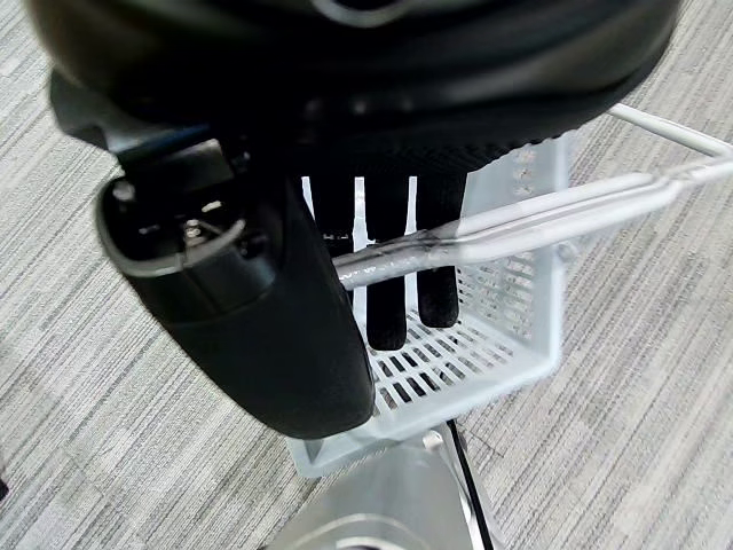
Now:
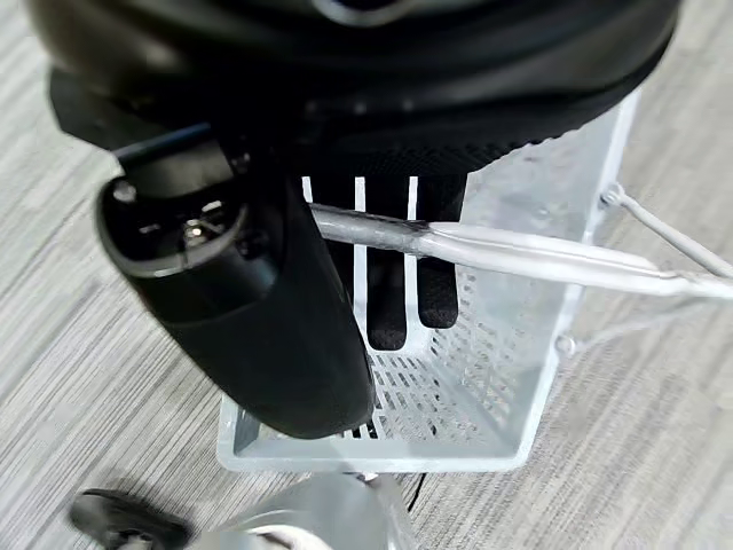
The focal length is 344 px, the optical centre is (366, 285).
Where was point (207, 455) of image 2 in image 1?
hidden
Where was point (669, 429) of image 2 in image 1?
[693, 303]
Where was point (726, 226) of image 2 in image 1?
[730, 115]
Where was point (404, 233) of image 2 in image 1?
moved
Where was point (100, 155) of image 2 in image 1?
hidden
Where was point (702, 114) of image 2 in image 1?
[694, 24]
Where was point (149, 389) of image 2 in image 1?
hidden
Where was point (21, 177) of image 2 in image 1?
hidden
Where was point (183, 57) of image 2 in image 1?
on the gripper
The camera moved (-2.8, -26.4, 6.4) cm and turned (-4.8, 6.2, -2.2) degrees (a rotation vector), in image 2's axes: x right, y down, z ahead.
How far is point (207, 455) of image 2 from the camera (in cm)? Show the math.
Same point in image 1: hidden, so can't triangulate
Depth by eye ~ 60.5 cm
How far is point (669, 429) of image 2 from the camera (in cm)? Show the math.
Same point in image 1: (693, 303)
Lens distortion: small
Corrected for the turn = (693, 303) rotated by (4.8, -6.2, 2.2) degrees = (628, 285)
Parallax in y = 285 - 429 = -144 px
Pixels from centre = 285 - 285 = 0 px
Depth = (focal length * move down - pixels from centre * move ahead) / parallax = (344 * (-26.4) - 0 * 6.4) / (-144) = (-9081.6 - 0) / (-144) = -9081.6 / (-144) = 63.1 cm
